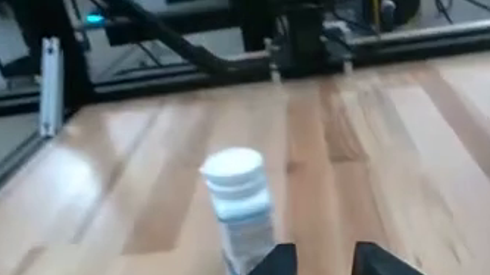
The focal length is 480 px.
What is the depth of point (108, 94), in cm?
75.4
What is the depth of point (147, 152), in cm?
55.4
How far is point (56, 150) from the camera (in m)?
0.601
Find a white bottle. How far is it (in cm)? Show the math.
Location: (239, 209)
Edges: (217, 218), (271, 203)
Apparent size = √((271 − 217)² + (218 − 203)²) = 56 px
Physical size ≈ 3.6 cm
Distance from the camera = focal length × physical size / apparent size = 480 × 3.6 / 56 = 30.9 cm
